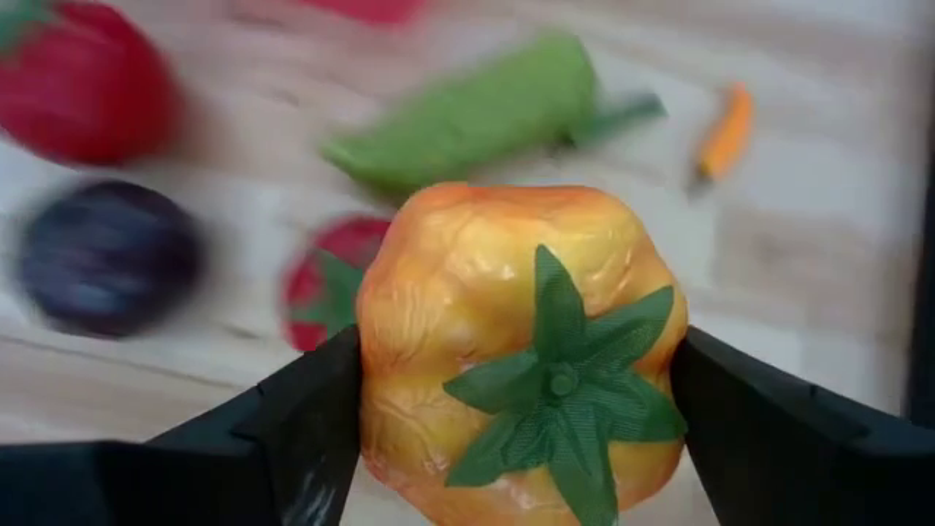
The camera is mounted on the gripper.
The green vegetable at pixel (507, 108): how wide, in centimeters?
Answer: 4.0 cm
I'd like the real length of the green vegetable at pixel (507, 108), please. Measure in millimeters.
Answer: 117 mm
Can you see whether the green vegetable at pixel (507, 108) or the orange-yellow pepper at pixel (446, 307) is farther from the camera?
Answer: the green vegetable
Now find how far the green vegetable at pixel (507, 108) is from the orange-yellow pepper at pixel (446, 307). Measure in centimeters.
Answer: 14.0 cm
